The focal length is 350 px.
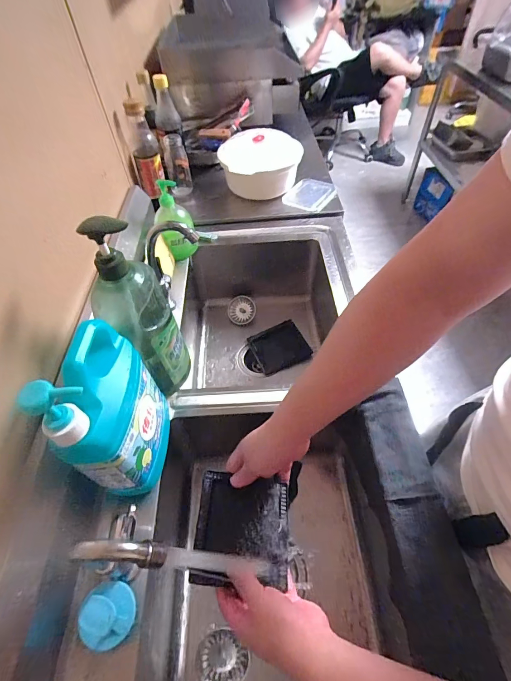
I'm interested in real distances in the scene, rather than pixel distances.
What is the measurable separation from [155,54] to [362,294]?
3.556 ft

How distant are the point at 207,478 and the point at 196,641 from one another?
26.7 cm

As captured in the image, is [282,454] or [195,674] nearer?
[282,454]

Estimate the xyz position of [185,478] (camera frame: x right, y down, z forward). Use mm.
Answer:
(-139, 272, 686)

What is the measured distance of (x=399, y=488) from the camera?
46.3 cm

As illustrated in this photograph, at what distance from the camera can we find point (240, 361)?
0.849m

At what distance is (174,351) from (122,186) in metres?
0.457

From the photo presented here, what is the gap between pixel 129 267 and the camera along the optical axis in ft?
1.426

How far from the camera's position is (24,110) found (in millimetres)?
595

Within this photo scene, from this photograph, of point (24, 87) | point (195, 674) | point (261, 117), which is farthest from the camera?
point (261, 117)

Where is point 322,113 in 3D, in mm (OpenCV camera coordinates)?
(468, -1588, 2434)

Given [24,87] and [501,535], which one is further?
[24,87]

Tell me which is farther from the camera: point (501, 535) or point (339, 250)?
point (339, 250)

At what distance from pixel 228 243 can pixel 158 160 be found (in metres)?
0.264

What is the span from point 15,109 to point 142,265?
0.402 metres

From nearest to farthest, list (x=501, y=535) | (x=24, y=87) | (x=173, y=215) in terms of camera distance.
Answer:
(x=501, y=535)
(x=24, y=87)
(x=173, y=215)

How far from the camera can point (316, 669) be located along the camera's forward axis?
1.007 feet

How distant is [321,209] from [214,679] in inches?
36.18

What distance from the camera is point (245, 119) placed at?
1.097 m

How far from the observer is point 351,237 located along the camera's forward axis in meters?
2.072

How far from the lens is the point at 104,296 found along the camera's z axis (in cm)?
42.8

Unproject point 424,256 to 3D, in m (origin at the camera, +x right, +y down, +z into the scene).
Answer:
(0.160, -0.079, 0.329)

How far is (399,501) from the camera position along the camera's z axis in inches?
17.76
